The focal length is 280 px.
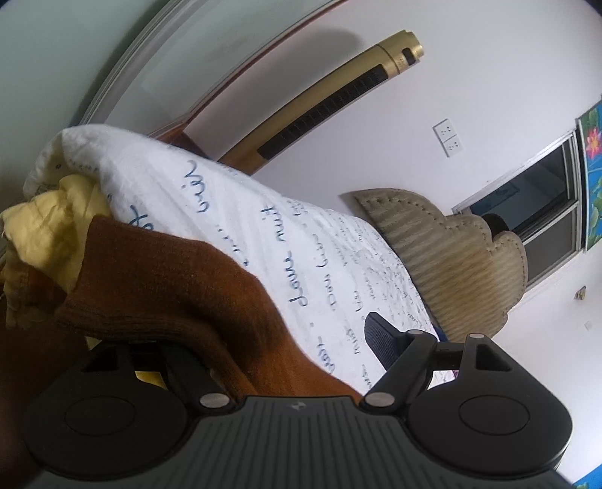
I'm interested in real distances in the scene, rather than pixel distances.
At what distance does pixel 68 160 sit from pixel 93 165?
0.134ft

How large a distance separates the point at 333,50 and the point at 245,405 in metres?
1.17

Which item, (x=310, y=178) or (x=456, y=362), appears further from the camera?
(x=310, y=178)

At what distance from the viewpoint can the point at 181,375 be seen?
7.1cm

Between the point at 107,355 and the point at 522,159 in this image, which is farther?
the point at 522,159

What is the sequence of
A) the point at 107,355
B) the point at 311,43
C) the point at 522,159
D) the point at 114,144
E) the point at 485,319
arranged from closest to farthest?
the point at 107,355 → the point at 114,144 → the point at 311,43 → the point at 522,159 → the point at 485,319

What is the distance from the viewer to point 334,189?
123.8 centimetres

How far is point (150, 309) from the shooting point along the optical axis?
3.57 inches

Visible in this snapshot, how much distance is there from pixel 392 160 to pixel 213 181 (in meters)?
1.14

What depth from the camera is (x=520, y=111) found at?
95.0cm

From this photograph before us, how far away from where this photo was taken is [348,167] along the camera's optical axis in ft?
3.87

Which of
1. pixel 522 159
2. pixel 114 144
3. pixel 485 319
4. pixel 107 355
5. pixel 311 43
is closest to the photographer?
pixel 107 355

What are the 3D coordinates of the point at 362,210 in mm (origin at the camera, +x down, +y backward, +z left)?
(-196, -1285, -291)

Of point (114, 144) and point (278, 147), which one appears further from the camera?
point (278, 147)

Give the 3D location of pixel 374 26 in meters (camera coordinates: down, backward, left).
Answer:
(-0.879, -0.814, -0.290)

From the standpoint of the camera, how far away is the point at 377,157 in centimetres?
115.2

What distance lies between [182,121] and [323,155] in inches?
23.87

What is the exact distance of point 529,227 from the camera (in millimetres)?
1410

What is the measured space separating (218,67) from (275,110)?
36.0 cm

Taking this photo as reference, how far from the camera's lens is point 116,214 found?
0.12 metres

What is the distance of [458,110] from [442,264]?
2.708 ft

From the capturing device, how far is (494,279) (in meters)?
1.52

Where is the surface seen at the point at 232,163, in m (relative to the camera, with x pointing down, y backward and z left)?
(-0.318, -0.957, 0.242)
